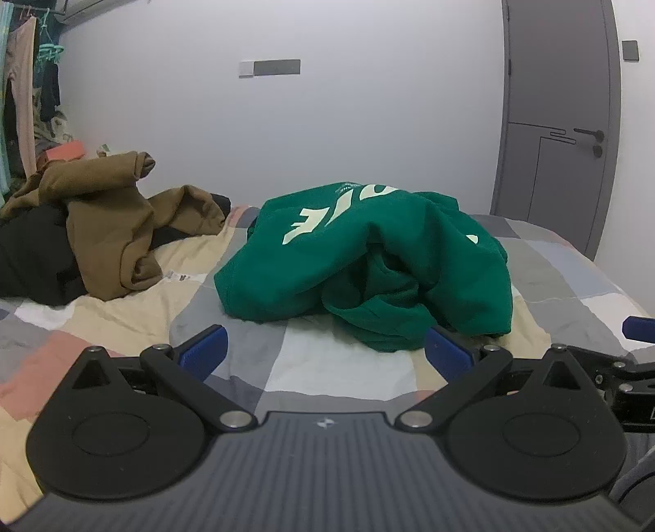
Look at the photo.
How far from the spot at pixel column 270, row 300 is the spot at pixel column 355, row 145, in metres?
Around 1.452 m.
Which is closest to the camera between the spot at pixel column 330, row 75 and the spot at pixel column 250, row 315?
The spot at pixel column 250, row 315.
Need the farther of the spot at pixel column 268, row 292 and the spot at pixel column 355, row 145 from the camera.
The spot at pixel column 355, row 145.
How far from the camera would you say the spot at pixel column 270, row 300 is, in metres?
Around 0.405 m.
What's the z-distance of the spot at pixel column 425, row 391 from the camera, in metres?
Around 0.313 m.
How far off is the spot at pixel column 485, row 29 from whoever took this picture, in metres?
Around 1.349 m.
